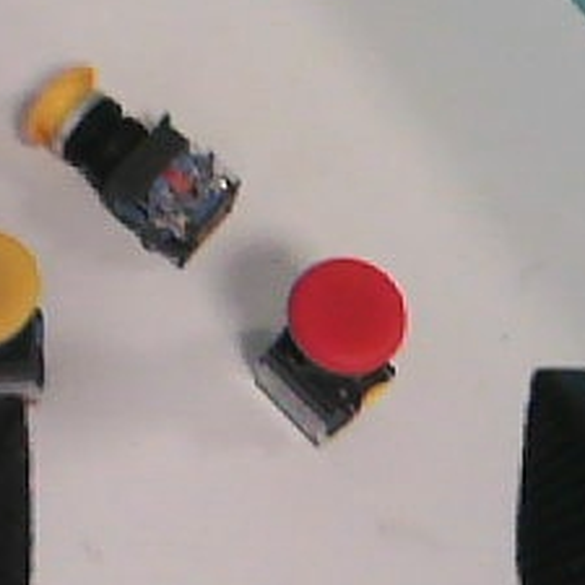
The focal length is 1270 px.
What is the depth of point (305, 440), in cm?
45.2
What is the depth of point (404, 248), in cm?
49.5
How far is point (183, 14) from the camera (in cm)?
53.4
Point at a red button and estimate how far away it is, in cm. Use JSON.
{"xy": [344, 302], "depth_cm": 39.8}
